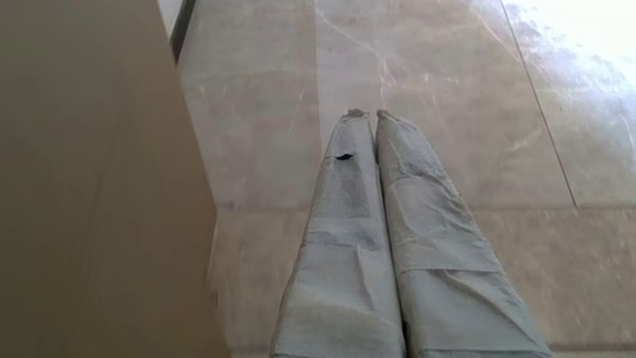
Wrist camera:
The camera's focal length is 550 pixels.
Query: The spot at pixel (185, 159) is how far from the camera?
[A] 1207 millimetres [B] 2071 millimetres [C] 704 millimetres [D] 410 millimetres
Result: [C]
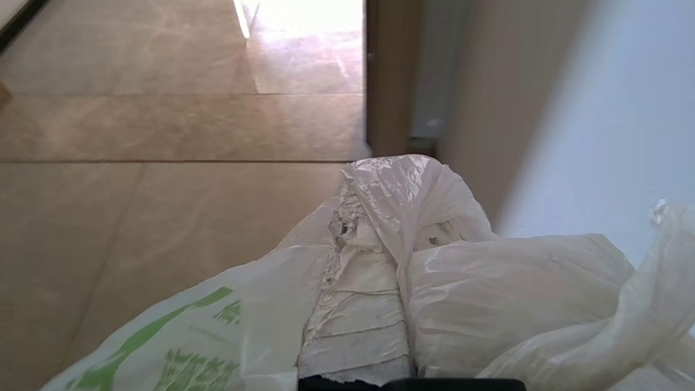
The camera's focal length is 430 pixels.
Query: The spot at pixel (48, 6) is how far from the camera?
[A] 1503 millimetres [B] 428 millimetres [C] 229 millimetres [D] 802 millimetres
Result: [A]
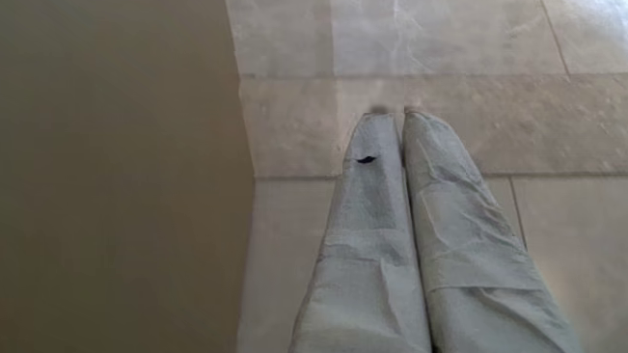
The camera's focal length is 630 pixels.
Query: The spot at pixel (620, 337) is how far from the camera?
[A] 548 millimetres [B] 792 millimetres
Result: [B]
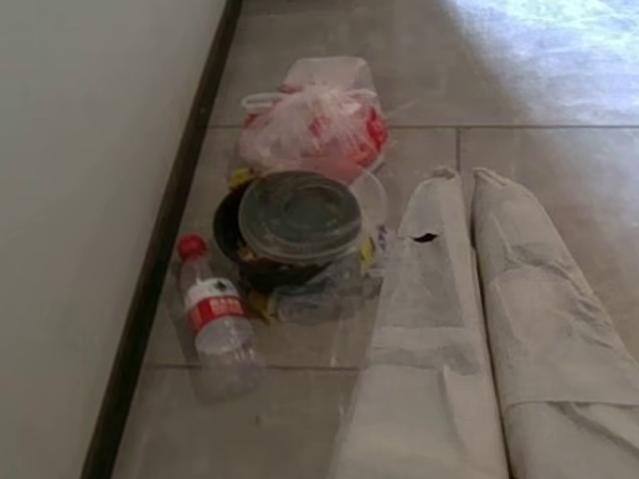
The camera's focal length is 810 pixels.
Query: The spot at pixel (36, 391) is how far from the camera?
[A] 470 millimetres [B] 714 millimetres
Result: [B]
